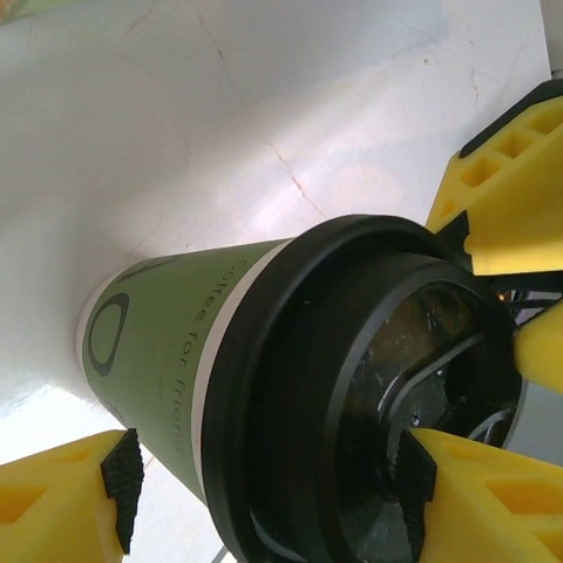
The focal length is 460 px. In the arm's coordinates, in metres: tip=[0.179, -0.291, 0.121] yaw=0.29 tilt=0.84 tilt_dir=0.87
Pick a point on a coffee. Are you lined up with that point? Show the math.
Coffee: at (177, 352)
Where the gripper would land if lowered vertically: (267, 452)
Offset right in the picture ≈ -0.008 m
Offset up in the picture ≈ 0.019 m
Picture right, in the arm's axes = (cos(yaw), sin(yaw)) = (cos(0.29), sin(0.29)) = (0.958, 0.286)
Picture up, in the arm's axes = (-sin(yaw), cos(yaw)) = (-0.286, 0.958)
Move = offset right × picture right + offset up × picture up = -0.008 × (0.958, 0.286) + 0.019 × (-0.286, 0.958) = (-0.013, 0.016) m
Goal = tip + move = (0.179, -0.291) + (-0.013, 0.016) = (0.166, -0.275) m
Length of the move = √((-0.013)² + 0.016²) = 0.021 m
Lined up (within 0.02 m)? 0.021 ≥ 0.02, so no
